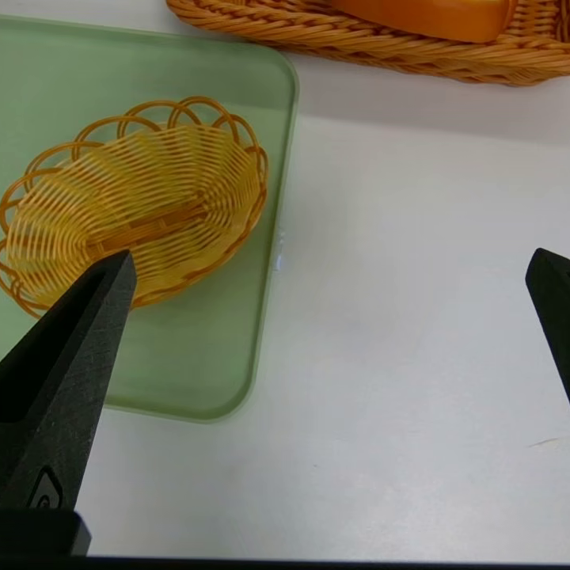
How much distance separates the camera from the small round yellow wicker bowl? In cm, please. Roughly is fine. I'd estimate 35 cm.
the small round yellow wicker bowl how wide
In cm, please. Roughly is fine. Roughly 12 cm.
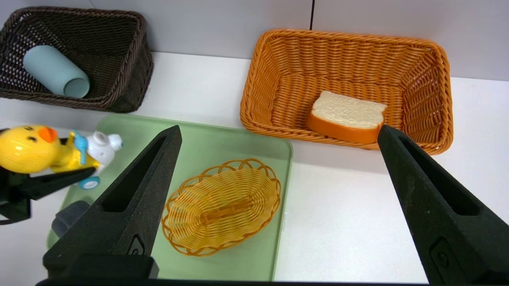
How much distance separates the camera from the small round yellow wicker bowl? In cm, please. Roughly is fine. I'd estimate 41 cm.
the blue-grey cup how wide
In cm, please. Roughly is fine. Roughly 7 cm.
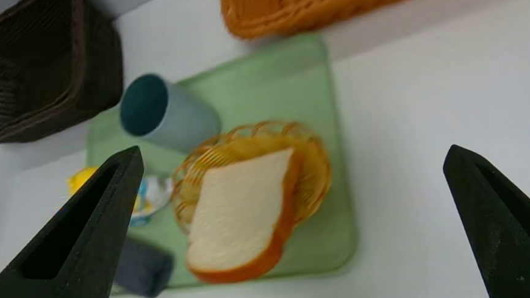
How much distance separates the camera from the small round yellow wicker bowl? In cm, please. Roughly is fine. I'd estimate 42 cm.
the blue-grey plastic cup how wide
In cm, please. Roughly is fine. Roughly 6 cm.
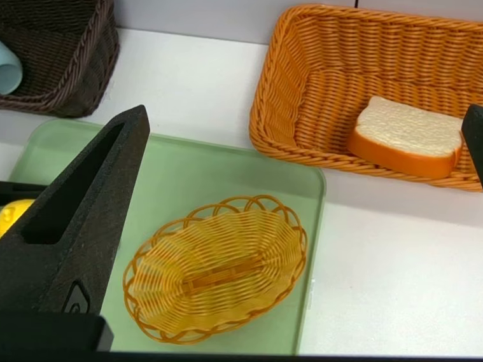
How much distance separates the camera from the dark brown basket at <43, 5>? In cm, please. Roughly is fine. I'd estimate 57 cm.
